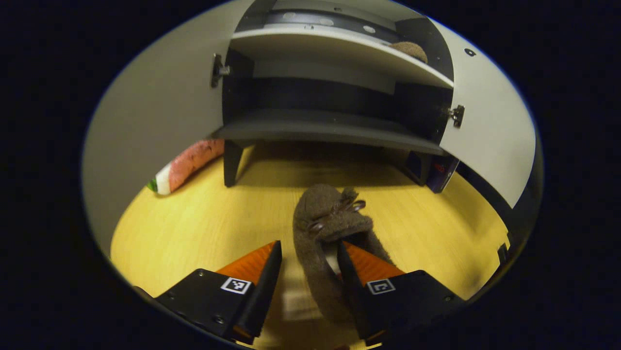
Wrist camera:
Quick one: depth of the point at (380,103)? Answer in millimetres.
409
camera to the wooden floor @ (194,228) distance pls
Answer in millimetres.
190
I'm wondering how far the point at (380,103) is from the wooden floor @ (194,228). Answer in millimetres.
594
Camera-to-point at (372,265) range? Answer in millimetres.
99
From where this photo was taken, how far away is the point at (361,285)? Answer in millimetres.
73
